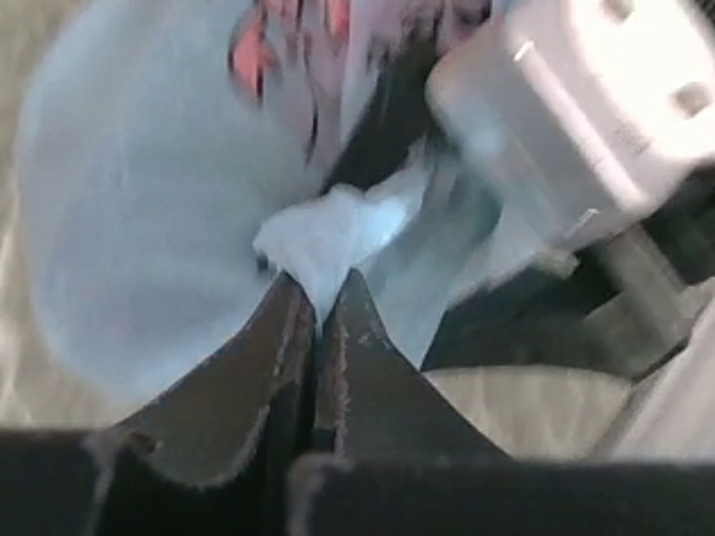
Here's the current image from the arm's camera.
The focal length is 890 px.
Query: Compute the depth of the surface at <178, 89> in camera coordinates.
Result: About 30.6 cm.
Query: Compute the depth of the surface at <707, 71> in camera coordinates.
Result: About 14.8 cm.
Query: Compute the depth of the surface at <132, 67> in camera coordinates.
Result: About 31.2 cm.
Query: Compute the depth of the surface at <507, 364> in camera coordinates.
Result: About 24.9 cm.
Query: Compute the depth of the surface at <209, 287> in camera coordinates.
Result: About 30.6 cm.
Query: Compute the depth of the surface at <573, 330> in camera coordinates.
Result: About 21.7 cm.
